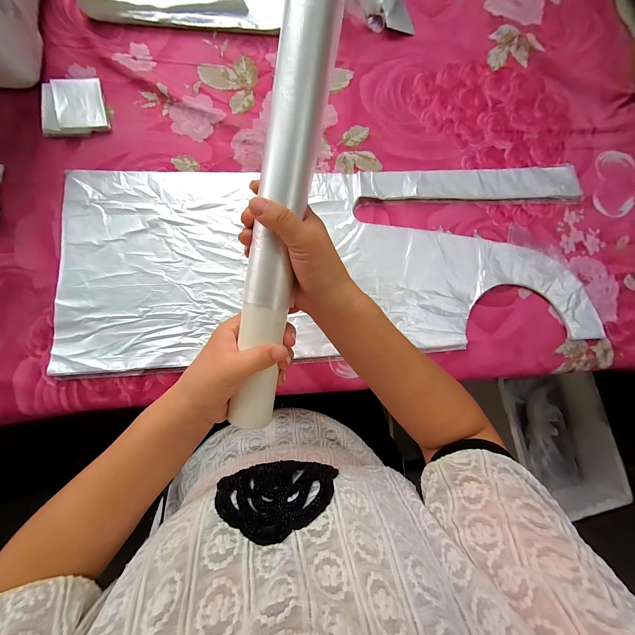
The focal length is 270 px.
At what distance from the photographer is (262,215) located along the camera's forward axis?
0.658ft

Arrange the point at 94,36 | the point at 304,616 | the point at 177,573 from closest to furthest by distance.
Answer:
the point at 304,616 → the point at 177,573 → the point at 94,36

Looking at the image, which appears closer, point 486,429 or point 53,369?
point 486,429

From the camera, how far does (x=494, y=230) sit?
1.496 ft

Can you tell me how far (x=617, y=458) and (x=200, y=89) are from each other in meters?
1.365

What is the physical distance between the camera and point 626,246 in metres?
0.474

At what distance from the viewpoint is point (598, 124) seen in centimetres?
50.0

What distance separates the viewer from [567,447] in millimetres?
867

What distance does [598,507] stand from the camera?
2.493 ft

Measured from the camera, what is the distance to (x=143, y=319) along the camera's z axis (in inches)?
14.80

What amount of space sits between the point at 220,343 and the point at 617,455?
117.0 cm

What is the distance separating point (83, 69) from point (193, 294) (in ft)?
1.311

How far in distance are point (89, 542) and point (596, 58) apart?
1.028 metres

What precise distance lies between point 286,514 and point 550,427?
3.433 ft

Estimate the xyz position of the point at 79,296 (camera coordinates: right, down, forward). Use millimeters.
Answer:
(-325, -28, 368)

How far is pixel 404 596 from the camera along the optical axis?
16.1cm

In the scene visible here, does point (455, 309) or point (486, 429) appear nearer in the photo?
point (486, 429)

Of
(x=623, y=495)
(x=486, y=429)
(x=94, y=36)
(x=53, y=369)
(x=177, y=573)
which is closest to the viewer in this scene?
(x=177, y=573)

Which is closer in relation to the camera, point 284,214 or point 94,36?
point 284,214

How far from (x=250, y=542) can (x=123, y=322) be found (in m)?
0.324

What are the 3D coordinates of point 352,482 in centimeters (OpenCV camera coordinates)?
(3.1, 14.8, 24.3)

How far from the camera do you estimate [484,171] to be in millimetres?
467

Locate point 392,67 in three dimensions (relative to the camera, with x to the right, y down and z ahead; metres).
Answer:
(0.134, -0.448, 0.482)
